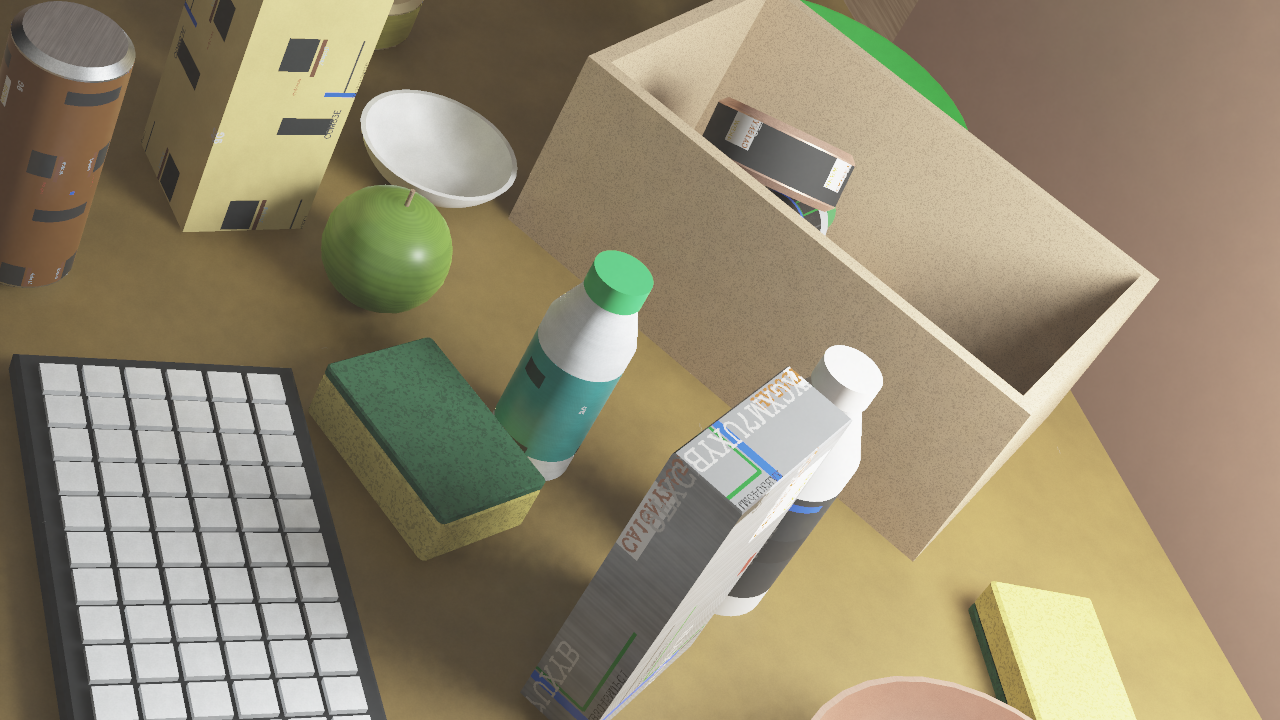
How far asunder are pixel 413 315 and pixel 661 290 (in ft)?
0.463

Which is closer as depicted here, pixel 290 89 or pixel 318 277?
pixel 290 89

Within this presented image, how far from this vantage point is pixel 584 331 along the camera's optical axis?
87.0 cm

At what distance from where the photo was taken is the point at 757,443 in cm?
75.3

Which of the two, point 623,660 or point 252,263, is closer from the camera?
point 623,660

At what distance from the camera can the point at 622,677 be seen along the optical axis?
2.592 ft

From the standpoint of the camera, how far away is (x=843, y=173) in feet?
3.375

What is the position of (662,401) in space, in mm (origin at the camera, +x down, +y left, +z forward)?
(23, -12, 1012)

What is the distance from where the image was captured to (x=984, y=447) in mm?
954

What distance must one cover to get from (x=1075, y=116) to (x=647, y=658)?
72.6cm

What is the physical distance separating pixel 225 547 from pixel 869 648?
0.335 meters

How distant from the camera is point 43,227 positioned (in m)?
0.848

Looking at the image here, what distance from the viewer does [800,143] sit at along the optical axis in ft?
3.304

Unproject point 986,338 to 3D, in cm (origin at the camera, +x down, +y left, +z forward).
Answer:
(-1.3, -21.4, 115.0)

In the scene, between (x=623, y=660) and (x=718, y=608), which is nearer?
(x=623, y=660)

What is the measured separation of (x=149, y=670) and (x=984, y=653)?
1.454 feet

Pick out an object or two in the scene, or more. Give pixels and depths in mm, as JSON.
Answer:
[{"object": "sponge", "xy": [425, 446], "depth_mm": 865}, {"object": "bowl", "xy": [437, 148], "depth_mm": 1081}]

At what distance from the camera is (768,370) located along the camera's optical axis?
101.0 cm
